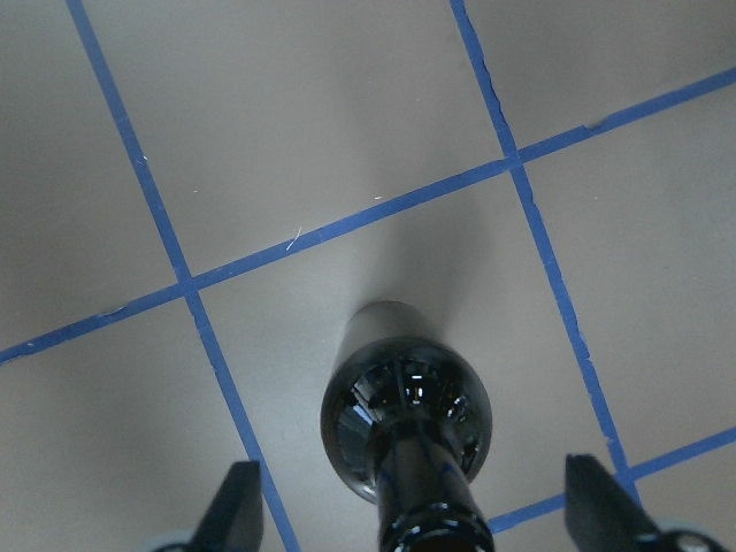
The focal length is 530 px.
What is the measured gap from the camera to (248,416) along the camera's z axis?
37.5cm

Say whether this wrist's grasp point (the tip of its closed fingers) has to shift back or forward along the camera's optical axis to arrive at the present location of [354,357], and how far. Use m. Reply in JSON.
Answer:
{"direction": "forward", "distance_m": 0.074}

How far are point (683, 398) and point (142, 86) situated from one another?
17.17 inches

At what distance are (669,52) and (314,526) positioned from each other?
414 millimetres

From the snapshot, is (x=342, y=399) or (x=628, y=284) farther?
(x=628, y=284)

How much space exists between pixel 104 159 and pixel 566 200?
12.57 inches

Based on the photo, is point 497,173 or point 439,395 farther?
point 497,173

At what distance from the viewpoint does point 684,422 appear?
379mm

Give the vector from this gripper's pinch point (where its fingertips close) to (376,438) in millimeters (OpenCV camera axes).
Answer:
(-10, 2, 39)

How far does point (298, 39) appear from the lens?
0.36 meters

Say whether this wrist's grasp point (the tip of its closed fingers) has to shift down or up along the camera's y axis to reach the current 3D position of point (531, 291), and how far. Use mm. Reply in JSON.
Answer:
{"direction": "up", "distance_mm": 47}

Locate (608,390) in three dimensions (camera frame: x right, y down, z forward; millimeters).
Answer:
(166, 84, 377)

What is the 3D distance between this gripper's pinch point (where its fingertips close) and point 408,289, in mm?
217

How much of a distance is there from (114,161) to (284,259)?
0.13 m

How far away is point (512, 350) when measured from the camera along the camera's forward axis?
1.227ft

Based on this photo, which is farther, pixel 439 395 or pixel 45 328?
pixel 45 328

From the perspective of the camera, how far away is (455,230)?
14.52 inches

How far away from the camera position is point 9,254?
0.37 m

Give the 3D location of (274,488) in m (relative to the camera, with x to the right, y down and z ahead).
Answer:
(-0.072, 0.154, 0.379)

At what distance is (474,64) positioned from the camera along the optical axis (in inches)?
14.25

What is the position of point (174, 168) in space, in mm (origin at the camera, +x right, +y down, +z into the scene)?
(-138, -71, 364)

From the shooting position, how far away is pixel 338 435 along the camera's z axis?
0.22 meters

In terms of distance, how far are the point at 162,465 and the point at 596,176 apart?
366 millimetres

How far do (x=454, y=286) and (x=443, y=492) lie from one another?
0.753 ft

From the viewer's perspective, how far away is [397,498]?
0.506 ft
